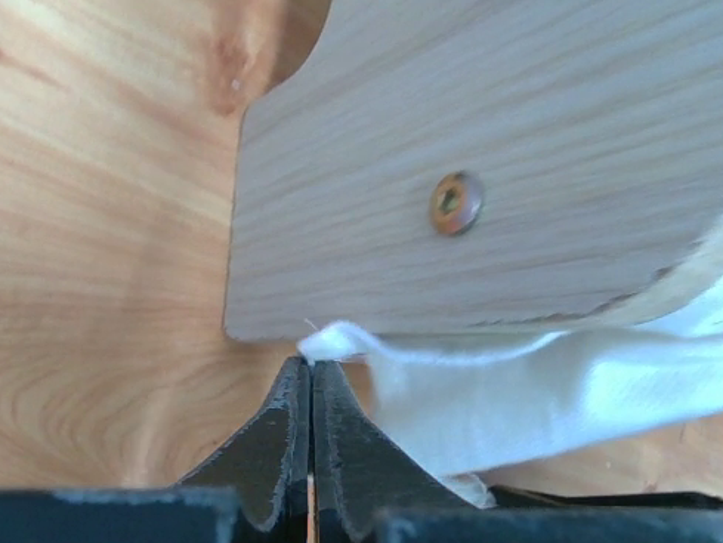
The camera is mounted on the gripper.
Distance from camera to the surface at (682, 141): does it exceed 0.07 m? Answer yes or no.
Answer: yes
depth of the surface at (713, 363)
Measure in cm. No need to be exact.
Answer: approximately 14 cm
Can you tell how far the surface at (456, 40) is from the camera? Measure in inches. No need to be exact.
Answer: approximately 5 in
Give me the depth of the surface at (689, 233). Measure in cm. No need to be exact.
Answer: approximately 9 cm
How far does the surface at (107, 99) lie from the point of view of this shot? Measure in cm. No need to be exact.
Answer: approximately 18 cm
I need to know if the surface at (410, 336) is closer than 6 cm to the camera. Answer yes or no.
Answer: no
